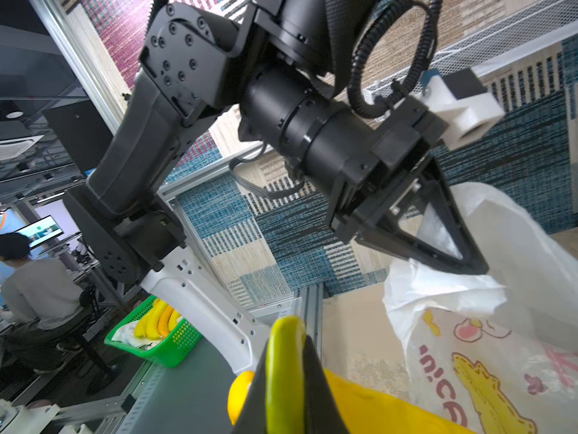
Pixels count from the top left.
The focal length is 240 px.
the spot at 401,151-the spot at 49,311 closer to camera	the spot at 401,151
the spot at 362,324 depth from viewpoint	0.525 m
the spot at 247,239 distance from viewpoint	0.682 m
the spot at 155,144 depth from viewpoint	0.214 m
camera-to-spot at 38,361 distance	2.169 m
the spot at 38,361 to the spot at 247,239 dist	2.827 m
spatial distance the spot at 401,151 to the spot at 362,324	0.472 m
